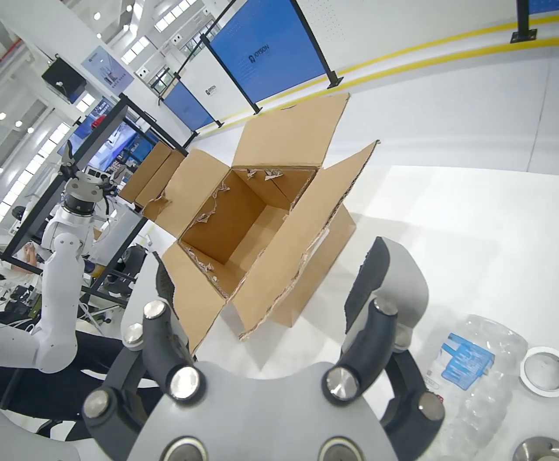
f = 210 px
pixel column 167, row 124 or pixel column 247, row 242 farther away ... Pixel column 167, row 124
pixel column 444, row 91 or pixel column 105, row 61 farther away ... Pixel column 105, row 61
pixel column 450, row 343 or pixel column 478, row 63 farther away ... Pixel column 478, row 63
